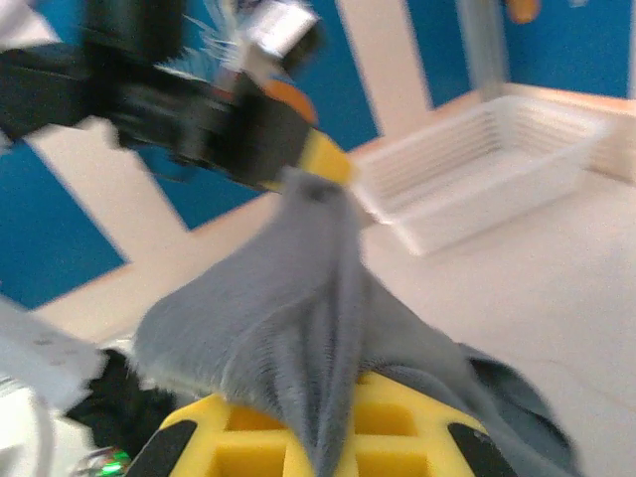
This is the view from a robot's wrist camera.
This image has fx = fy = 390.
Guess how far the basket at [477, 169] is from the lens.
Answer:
Its depth is about 754 millimeters.
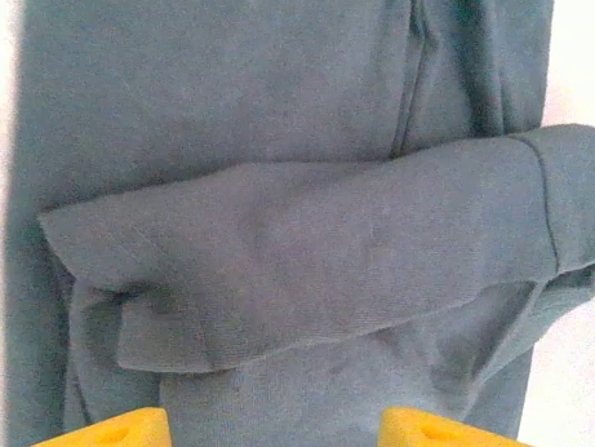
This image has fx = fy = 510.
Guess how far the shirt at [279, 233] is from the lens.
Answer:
Its depth is about 144 millimeters.
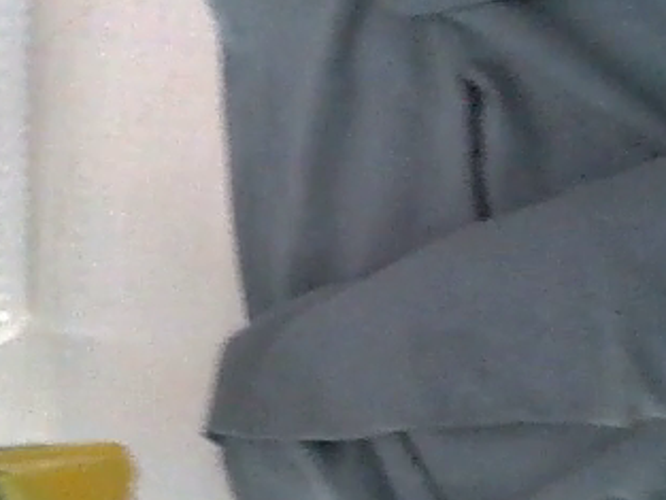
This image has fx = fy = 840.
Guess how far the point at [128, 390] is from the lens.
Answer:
Its depth is about 435 millimeters.
